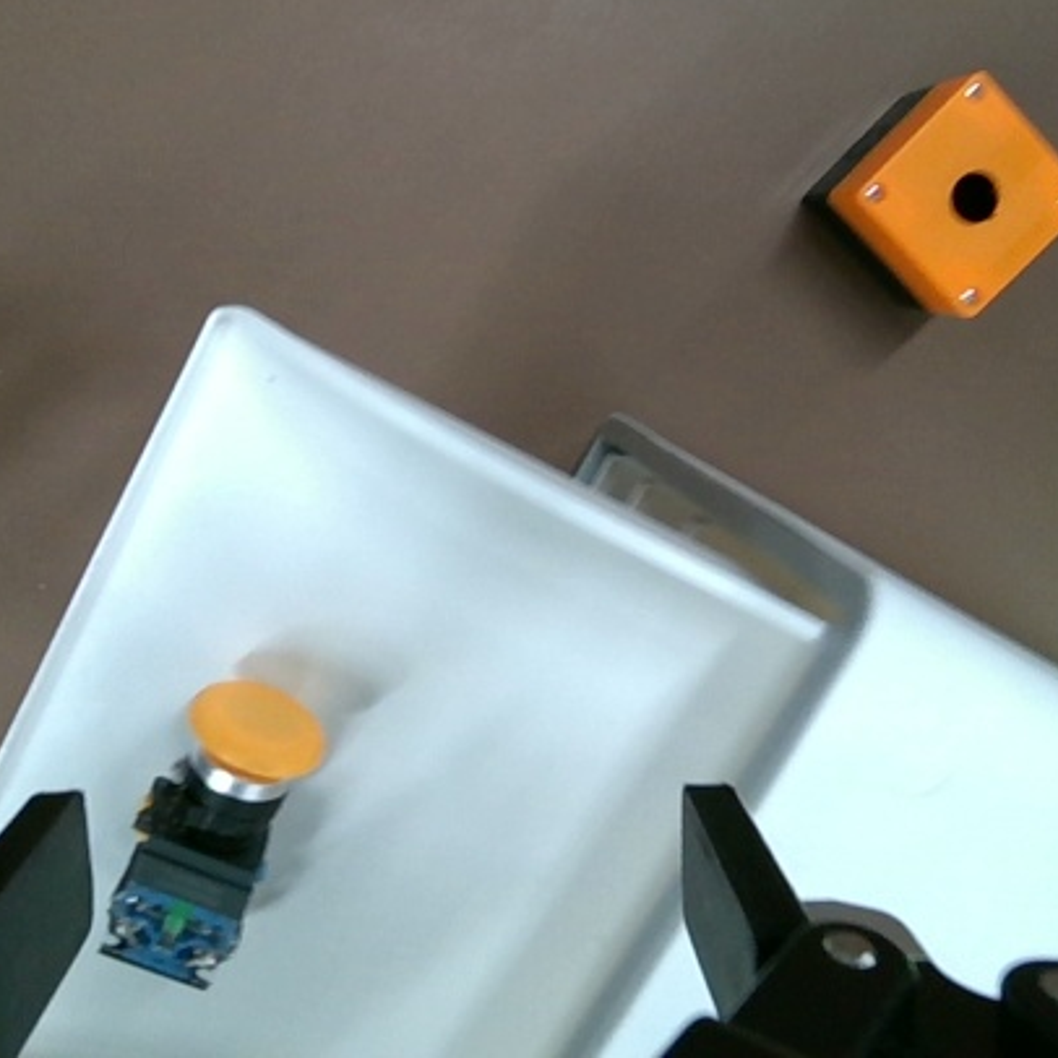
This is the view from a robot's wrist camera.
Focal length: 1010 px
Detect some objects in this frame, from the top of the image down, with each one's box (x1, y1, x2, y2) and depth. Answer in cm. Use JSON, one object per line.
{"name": "orange push button switch", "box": [188, 680, 326, 784], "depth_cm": 26.3}
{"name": "silver metal fitting", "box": [188, 748, 292, 803], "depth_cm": 26.1}

